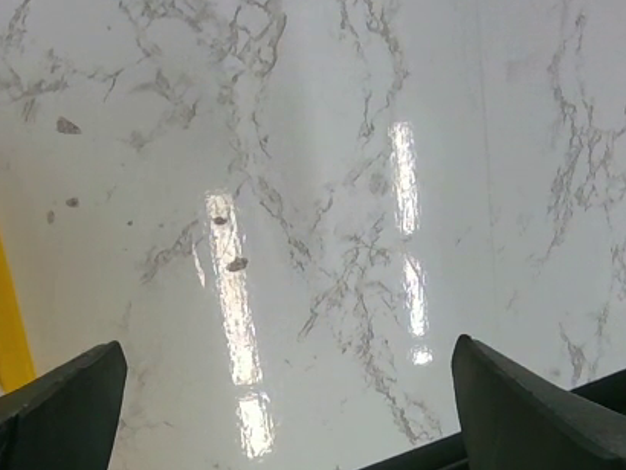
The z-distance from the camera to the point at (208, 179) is 30 cm.
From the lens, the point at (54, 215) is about 27 cm away.
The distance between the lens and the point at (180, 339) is 30 cm.
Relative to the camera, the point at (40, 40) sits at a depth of 26 cm.
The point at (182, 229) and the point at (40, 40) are 10 cm apart.
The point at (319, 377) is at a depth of 34 cm.
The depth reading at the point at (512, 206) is 39 cm.
